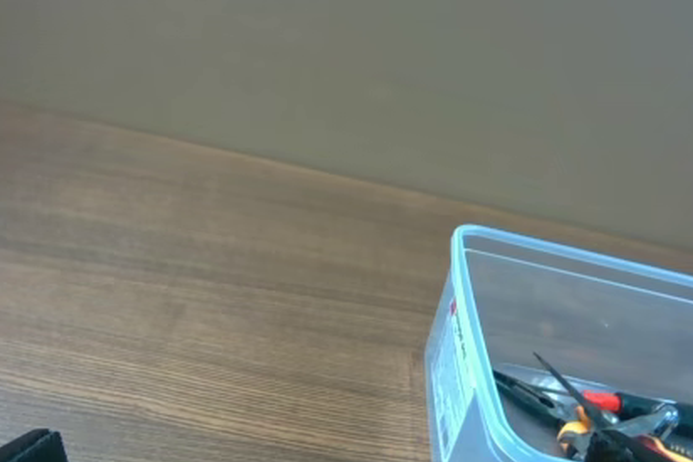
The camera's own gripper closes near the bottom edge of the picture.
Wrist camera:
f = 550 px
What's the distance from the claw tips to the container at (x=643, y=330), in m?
0.336 m
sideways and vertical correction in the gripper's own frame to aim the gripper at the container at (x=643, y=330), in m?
right 0.208 m / down 0.125 m
